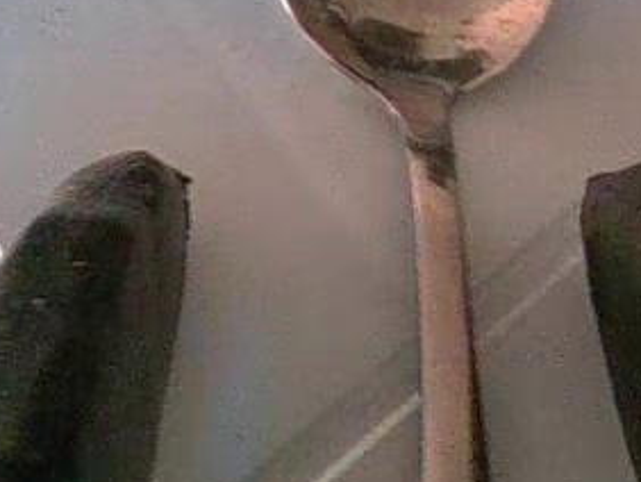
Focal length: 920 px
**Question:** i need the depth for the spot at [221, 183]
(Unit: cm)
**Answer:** 11.3

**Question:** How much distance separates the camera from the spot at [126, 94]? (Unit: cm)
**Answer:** 11.7

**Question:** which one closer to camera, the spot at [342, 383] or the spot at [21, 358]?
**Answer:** spot at [21, 358]

